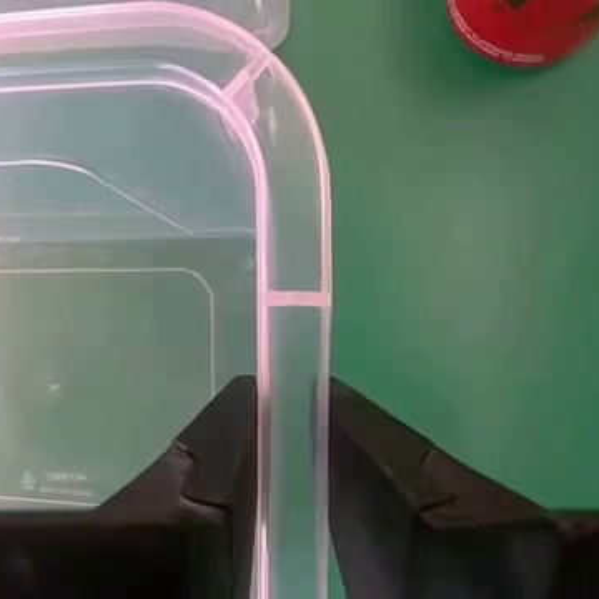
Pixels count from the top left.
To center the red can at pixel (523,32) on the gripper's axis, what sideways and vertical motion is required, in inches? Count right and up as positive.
3.5, 3.2

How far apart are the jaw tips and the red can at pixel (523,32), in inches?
6.5

